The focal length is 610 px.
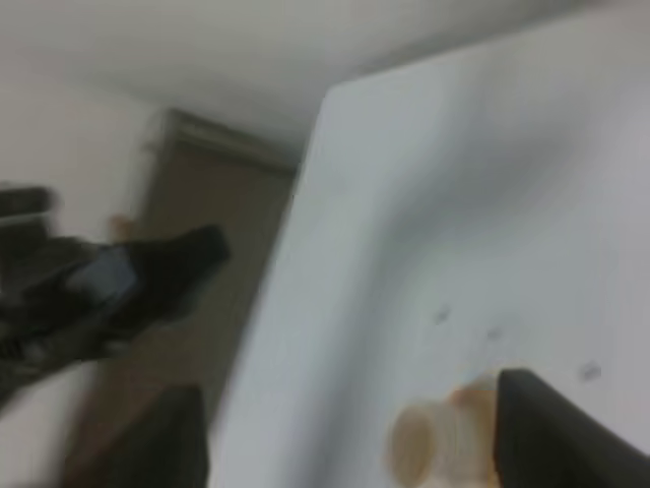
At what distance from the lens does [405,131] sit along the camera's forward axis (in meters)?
0.581

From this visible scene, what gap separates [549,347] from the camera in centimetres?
34.6

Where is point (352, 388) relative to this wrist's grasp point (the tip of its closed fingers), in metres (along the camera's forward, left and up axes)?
(0.422, -0.022, -0.094)

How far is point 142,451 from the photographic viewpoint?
9.0cm

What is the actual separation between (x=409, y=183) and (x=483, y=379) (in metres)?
0.213

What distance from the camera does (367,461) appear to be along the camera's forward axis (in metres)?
0.488

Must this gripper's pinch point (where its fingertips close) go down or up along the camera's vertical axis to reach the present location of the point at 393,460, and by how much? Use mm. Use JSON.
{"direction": "down", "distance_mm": 100}

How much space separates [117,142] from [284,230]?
0.491 m

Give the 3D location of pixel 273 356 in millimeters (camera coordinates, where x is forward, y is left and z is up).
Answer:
(745, 60, -132)

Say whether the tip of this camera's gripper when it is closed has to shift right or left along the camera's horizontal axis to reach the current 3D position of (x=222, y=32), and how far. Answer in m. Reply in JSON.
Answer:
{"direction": "left", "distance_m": 0.125}

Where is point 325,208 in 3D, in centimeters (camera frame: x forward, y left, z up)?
(71.8, -0.3, 4.6)

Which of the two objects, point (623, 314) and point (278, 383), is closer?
point (623, 314)

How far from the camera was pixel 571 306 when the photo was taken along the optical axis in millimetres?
339

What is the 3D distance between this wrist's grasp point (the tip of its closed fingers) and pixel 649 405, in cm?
22.2

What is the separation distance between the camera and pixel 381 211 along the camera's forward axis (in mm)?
584

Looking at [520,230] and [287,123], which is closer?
[520,230]

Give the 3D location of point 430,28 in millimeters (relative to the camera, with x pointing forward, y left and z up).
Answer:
(610, -106, 216)

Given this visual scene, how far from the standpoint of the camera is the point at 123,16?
0.765m

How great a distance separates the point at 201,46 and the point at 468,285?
534 mm

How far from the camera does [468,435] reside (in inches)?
13.67

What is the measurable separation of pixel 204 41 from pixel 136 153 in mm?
449

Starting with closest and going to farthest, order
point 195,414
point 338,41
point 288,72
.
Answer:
point 195,414 < point 338,41 < point 288,72

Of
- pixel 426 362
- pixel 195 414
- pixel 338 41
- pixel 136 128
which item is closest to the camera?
pixel 195 414

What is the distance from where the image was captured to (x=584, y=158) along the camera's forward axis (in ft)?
1.175

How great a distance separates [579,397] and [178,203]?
924 millimetres

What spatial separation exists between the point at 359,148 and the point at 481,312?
1.029 ft

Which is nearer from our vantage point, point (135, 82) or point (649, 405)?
point (649, 405)
